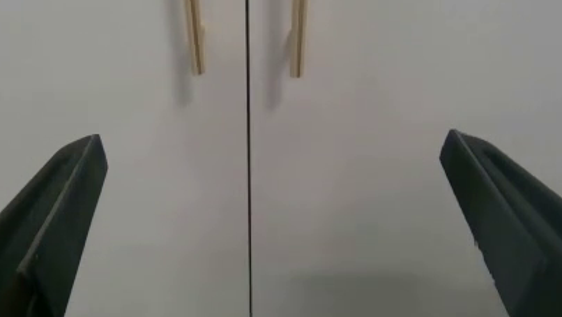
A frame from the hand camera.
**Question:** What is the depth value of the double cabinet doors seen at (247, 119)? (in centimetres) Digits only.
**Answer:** 43

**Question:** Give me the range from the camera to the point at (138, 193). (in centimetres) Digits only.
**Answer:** 49

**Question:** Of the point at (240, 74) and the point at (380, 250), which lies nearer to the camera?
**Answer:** point at (240, 74)

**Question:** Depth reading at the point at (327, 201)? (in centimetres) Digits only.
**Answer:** 50

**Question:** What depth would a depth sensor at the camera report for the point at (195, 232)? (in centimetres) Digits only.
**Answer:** 53

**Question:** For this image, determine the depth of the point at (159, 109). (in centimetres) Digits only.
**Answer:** 42

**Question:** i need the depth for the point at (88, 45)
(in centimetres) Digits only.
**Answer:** 38

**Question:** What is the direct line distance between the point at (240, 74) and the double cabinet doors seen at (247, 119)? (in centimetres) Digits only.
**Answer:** 5

